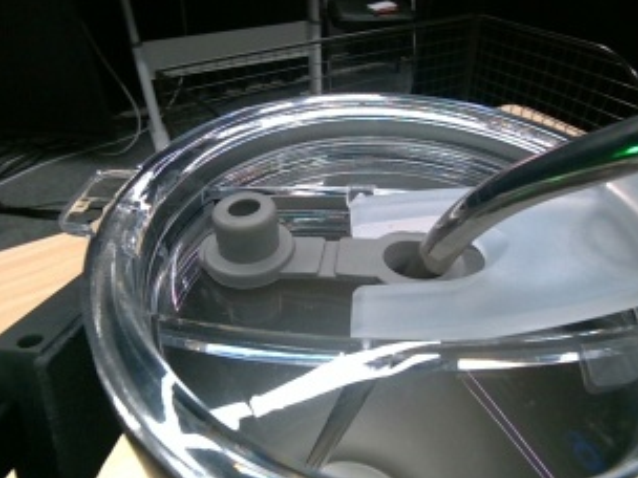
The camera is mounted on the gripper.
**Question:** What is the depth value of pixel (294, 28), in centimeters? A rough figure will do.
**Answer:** 205 centimeters

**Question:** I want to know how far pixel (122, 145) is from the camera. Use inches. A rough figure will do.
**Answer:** 78 inches

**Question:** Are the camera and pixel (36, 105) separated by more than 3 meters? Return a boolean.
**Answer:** false

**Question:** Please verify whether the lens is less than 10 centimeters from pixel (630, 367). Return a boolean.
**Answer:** true

